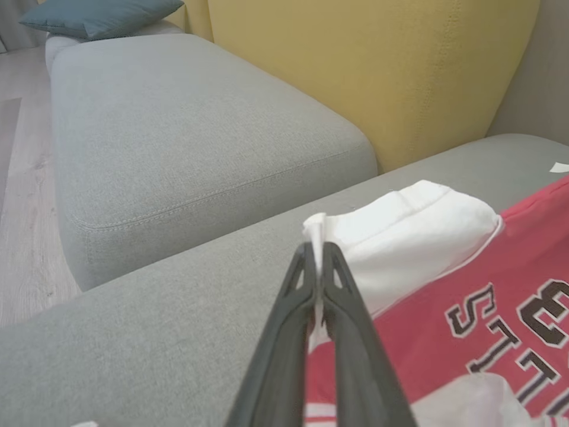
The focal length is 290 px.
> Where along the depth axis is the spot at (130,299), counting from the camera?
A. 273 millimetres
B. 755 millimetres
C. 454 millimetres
A
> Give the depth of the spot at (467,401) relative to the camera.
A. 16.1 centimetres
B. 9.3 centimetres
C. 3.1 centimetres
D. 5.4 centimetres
A
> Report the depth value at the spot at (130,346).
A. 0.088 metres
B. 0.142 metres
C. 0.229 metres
C
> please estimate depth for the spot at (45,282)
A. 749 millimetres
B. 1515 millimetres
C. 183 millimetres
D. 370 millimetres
A
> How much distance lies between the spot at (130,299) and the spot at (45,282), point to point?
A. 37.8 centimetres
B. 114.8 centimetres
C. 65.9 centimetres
C
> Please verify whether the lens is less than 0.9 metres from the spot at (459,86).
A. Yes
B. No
A
